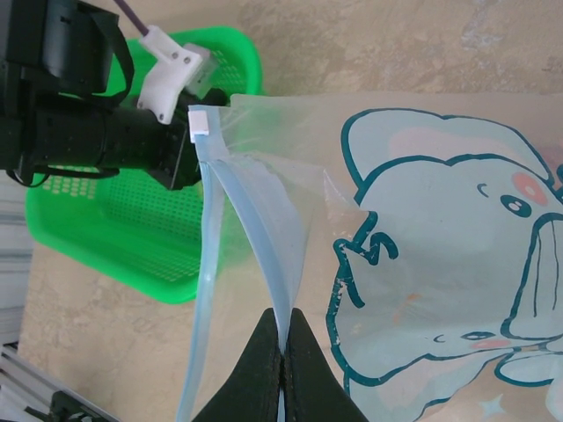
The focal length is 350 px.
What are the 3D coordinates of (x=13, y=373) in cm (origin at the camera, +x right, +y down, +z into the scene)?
(-49.8, 30.8, 64.4)

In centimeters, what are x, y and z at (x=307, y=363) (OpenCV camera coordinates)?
(0.5, 2.9, 6.6)

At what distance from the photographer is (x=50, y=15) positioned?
0.22 metres

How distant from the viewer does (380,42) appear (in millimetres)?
343

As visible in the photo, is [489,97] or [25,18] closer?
[25,18]

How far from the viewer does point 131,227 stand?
19.47 inches

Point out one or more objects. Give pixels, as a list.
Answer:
- clear cartoon-printed plastic bag [422, 265]

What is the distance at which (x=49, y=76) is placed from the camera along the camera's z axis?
22.8 centimetres

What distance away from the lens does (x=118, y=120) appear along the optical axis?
0.28 meters

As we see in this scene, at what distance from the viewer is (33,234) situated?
1.511 ft

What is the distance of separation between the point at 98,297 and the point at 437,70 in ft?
1.80

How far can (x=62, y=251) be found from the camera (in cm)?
42.1

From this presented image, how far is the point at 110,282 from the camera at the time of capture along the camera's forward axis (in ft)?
1.72

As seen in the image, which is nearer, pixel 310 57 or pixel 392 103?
pixel 392 103

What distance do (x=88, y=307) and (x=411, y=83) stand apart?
0.55 metres

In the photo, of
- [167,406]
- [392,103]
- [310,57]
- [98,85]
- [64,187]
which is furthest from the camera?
[64,187]

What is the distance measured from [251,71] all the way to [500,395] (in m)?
0.32

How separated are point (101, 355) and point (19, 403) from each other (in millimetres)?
261
